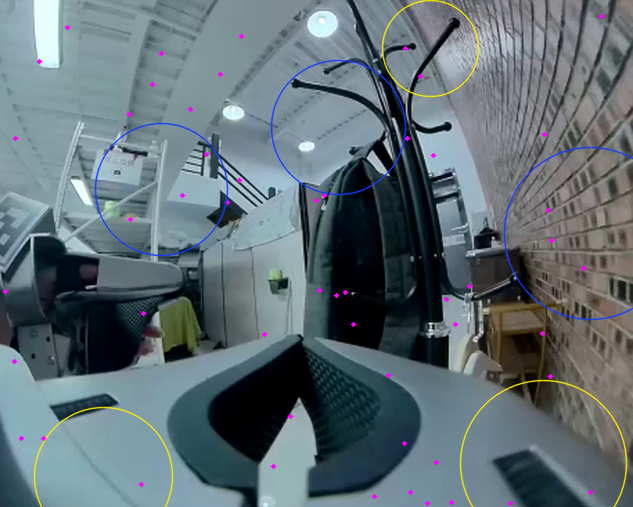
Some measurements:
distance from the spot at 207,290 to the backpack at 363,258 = 3.58 meters
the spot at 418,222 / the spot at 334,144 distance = 6.01 meters
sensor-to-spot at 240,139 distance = 4.74 meters
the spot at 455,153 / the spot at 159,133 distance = 5.20 meters
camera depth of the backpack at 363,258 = 0.34 meters
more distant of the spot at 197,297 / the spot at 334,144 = The spot at 334,144
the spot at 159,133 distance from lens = 1.49 meters
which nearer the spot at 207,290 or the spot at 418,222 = The spot at 418,222
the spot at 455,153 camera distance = 3.82 meters
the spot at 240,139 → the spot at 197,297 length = 3.98 meters
